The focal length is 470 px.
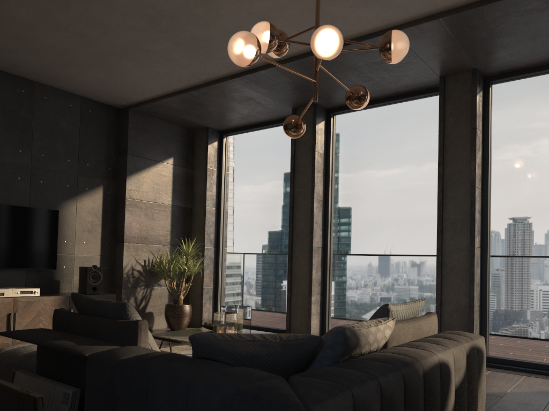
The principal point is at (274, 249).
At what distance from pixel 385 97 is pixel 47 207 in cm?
427

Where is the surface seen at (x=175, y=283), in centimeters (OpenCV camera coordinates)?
(-138, 49, 657)

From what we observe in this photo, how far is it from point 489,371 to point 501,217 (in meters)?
1.56

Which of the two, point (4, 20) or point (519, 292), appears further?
point (519, 292)

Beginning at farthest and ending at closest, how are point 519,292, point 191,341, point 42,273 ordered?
point 42,273
point 519,292
point 191,341

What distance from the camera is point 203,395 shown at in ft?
5.05

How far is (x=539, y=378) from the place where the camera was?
4300 millimetres

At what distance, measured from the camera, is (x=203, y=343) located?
1780 mm

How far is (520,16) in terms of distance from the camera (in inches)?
149

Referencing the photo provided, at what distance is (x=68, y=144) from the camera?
5.91m

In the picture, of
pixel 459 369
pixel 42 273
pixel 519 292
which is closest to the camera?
pixel 459 369

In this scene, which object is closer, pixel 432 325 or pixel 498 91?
pixel 432 325

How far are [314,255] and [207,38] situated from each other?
278 centimetres

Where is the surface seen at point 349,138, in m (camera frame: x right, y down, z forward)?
(0.95, -1.39, 5.96)

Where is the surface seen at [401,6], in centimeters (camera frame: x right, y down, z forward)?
(101, -193, 377)

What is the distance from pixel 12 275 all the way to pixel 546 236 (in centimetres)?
569

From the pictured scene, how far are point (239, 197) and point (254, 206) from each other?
1.10 ft

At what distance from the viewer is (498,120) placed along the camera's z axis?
4.91 m

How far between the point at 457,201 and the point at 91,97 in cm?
464

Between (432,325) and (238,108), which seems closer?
(432,325)

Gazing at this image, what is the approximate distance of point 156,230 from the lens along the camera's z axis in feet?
22.1

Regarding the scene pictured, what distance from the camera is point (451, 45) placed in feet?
14.1

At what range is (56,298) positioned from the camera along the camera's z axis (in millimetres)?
5249
